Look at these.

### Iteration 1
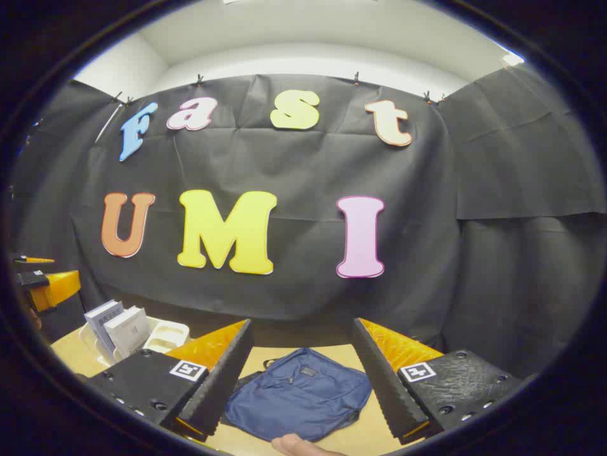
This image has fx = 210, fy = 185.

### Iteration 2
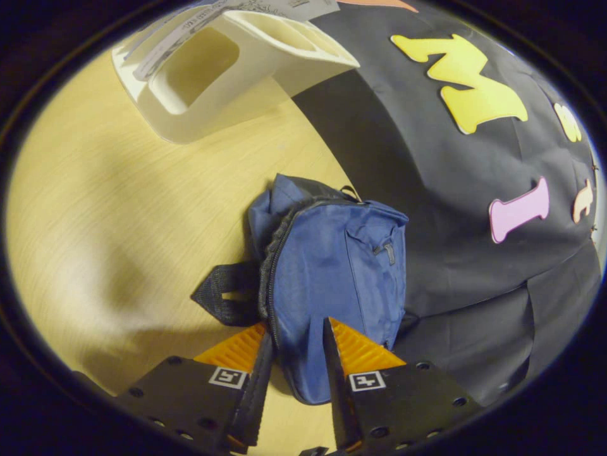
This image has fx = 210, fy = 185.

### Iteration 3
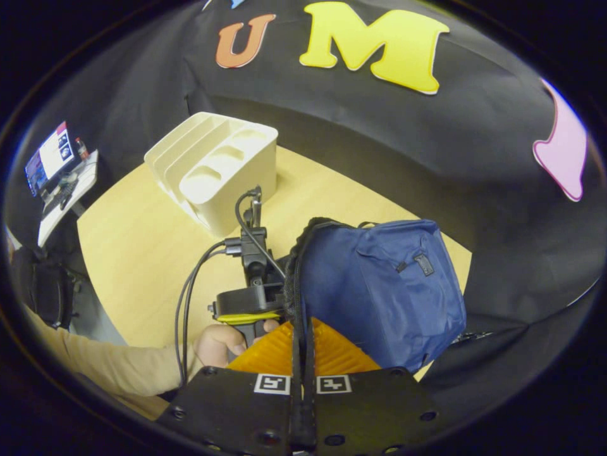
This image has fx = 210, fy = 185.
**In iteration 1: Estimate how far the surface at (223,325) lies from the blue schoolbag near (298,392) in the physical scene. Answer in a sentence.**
distance from the blue schoolbag near (298,392) to the surface at (223,325) is roughly 37.8cm

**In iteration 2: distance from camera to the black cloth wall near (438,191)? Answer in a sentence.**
The distance from the camera to the black cloth wall near (438,191) is 44.8cm.

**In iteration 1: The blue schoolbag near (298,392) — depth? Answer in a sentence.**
The image puts the blue schoolbag near (298,392) at a depth of 34.8cm.

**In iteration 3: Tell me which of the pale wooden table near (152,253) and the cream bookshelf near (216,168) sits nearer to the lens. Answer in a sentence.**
Of the cream bookshelf near (216,168) and the pale wooden table near (152,253), the one nearer the lens is the cream bookshelf.

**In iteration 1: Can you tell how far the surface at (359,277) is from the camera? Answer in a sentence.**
The z-distance from the camera to the surface at (359,277) is 59.8cm.

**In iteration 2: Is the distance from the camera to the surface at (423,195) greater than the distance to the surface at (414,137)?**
yes

